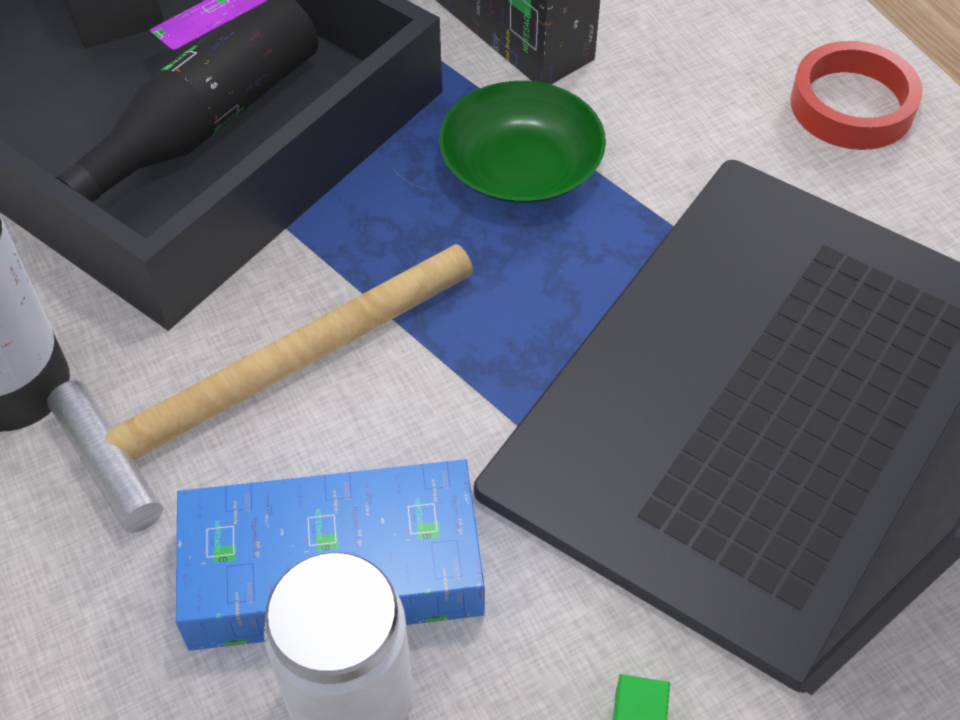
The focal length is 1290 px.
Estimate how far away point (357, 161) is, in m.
0.977
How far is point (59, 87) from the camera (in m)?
1.027
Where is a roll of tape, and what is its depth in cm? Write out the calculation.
Location: (865, 65)
Opposite edges: (795, 77), (915, 113)
Size in pixels = sqrt((915 - 795)^2 + (113 - 77)^2) = 125 px
Actual size: about 9.4 cm
Distance = focal length * actual size / size in pixels = 1290 * 9.4 / 125 = 97.0 cm
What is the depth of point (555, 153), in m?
0.983
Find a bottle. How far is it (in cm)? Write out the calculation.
Location: (198, 94)
Opposite edges: (161, 70), (212, 134)
Size in pixels = sqrt((212 - 161)^2 + (134 - 70)^2) = 82 px
Actual size: about 5.8 cm
Distance = focal length * actual size / size in pixels = 1290 * 5.8 / 82 = 91.2 cm
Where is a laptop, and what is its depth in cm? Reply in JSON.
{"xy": [758, 429], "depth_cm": 83.0}
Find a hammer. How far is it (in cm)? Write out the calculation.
Location: (230, 387)
Opposite edges: (86, 467), (427, 259)
Size in pixels = sqrt((427 - 86)^2 + (467 - 259)^2) = 399 px
Actual size: about 26.6 cm
Distance = focal length * actual size / size in pixels = 1290 * 26.6 / 399 = 86.0 cm
